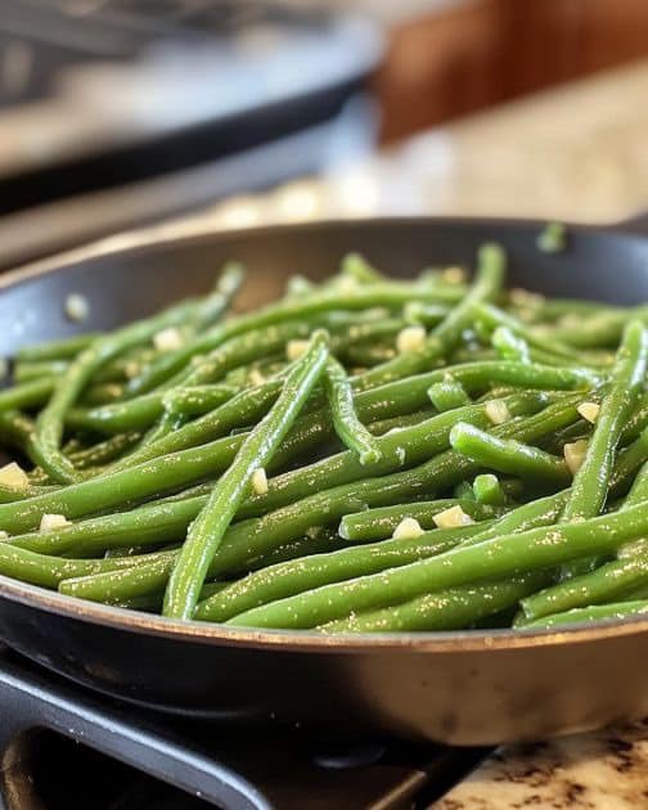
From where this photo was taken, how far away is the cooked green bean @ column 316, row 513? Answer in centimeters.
42.9 cm
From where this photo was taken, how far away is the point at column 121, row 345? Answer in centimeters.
54.6 cm
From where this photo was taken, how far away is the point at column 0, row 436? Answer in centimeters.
52.2 cm
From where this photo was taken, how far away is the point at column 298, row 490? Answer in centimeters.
43.9 cm
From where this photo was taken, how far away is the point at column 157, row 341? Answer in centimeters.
55.1 cm
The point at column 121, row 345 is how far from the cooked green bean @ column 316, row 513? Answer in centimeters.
13.8 cm
